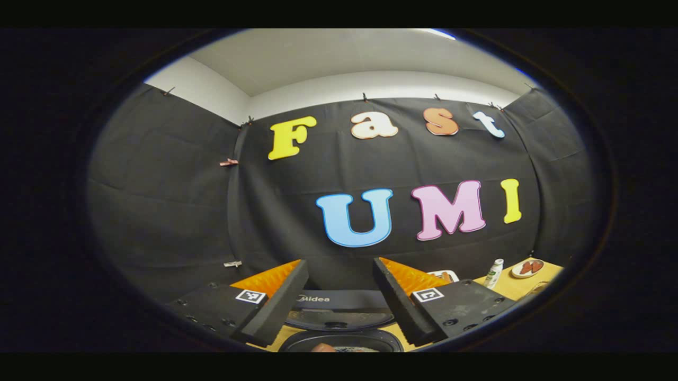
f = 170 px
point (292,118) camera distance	86.4 centimetres
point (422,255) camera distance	66.0 centimetres
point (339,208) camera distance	76.8 centimetres
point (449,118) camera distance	69.5 centimetres
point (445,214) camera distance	65.2 centimetres
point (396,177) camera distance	74.1 centimetres
